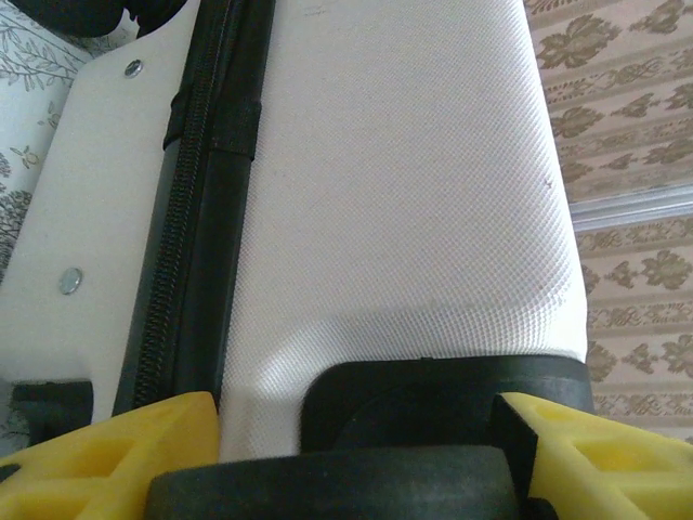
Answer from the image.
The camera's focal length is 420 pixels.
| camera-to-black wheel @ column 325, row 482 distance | 5.4 centimeters |
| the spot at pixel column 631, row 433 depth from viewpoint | 7.1 centimeters |
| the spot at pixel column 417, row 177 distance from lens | 12.1 centimeters |
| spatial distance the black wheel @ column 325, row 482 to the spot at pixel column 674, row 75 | 57.6 centimeters |
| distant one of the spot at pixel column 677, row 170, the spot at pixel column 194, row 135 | the spot at pixel column 677, row 170 |
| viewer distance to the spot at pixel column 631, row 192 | 72.1 centimeters |
